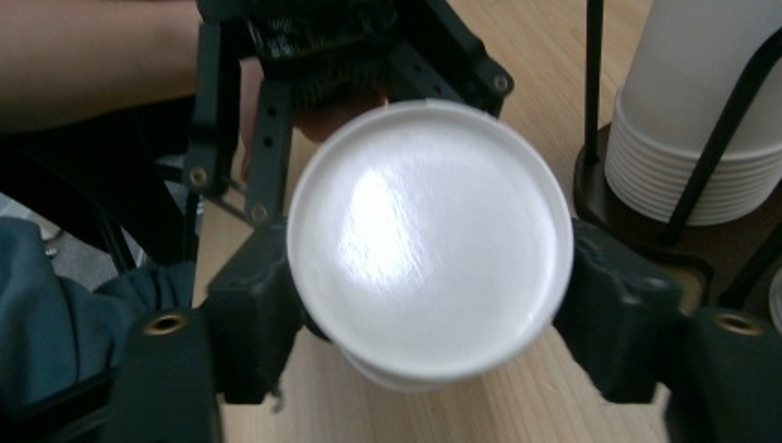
How far should the jaws open to grab the white cup near (430, 235) in metres? Return JSON.
Answer:
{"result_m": 0.056}
What is the distance between the camera and the white cup near (430, 235) in metres? Return JSON.
Answer:
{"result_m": 0.081}
